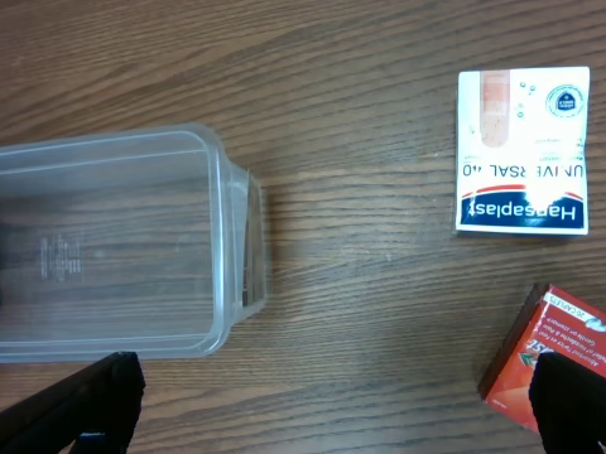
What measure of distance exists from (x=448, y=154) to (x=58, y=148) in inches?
10.29

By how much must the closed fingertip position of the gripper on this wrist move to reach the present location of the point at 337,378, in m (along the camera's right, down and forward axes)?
(0.020, 0.080, 0.212)

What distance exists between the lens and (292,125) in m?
0.329

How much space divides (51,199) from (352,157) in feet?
0.907

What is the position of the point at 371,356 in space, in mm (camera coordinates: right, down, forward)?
(52, 96, 302)

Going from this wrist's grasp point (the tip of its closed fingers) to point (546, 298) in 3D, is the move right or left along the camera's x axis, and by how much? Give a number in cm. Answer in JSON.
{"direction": "right", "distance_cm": 14.6}

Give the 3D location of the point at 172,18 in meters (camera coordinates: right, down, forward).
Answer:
(-0.114, -0.183, 0.364)

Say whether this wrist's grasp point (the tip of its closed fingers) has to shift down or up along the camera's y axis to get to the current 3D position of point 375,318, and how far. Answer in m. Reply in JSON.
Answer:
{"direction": "down", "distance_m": 0.034}

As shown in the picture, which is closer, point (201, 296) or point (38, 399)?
point (38, 399)

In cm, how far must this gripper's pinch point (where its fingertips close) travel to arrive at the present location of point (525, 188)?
21.1

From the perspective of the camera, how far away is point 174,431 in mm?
339

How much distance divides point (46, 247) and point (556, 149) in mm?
417

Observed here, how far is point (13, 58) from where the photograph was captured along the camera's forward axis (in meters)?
0.406

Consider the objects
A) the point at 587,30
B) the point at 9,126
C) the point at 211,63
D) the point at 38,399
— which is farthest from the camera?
the point at 9,126

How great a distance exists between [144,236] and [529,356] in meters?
0.306

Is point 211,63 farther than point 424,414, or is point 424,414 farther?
point 211,63

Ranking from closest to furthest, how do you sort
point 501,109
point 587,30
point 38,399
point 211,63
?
point 38,399, point 501,109, point 587,30, point 211,63

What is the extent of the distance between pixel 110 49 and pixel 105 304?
0.227 meters

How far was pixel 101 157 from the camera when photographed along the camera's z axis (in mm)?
282

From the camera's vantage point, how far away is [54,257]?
1.243 feet

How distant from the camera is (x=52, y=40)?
0.396m

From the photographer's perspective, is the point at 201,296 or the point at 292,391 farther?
the point at 201,296

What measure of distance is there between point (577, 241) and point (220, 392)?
0.290 metres

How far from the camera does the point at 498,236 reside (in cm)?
28.3

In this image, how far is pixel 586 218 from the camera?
23.6cm

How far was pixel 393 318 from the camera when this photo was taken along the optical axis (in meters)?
0.299

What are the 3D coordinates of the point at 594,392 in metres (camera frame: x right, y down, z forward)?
(0.051, 0.029, 0.068)
